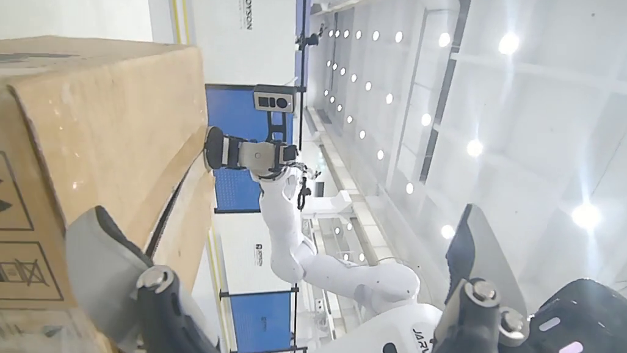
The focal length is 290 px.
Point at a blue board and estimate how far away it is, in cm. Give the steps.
Pixel: (261, 318)
Edges: (234, 324), (289, 321)
Apparent size = √((289 − 234)² + (324 − 321)²) = 55 px
Real size ≈ 78.9 cm
Distance from the camera = focal length × real size / apparent size = 290 × 78.9 / 55 = 416.0 cm
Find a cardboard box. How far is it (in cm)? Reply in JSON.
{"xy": [61, 127], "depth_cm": 10.5}
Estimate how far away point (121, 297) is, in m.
0.080
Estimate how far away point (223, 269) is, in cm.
400.3
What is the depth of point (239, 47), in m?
2.741
